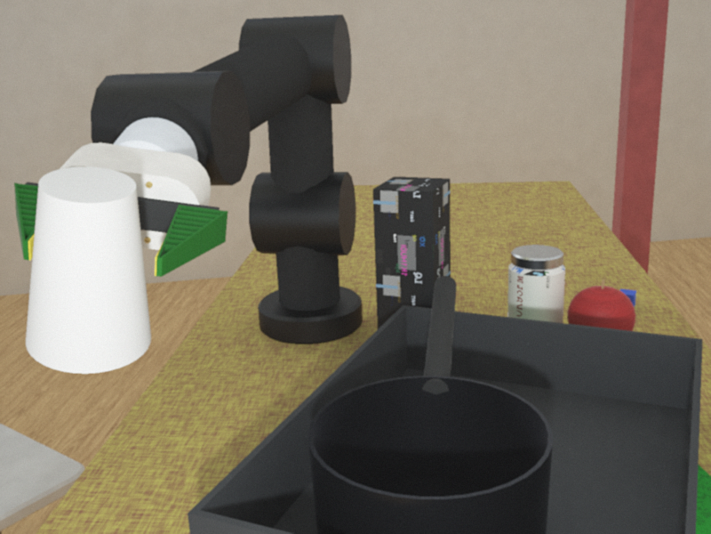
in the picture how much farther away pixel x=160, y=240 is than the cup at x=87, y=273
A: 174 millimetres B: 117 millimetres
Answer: B
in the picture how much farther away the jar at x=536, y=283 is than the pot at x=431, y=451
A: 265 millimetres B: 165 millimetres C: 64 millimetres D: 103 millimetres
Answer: A
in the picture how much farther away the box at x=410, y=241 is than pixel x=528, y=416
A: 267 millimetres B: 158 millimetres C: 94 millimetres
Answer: A
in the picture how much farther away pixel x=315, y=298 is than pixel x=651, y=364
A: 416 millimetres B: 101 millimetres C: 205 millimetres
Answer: C
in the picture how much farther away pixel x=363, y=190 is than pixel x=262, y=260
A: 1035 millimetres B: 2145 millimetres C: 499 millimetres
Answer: C
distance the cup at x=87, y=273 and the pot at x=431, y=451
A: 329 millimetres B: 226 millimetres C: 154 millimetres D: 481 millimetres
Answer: A
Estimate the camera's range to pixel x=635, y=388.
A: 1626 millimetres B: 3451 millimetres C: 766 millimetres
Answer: C
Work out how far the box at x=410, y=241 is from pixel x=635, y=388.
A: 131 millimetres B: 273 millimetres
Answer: B
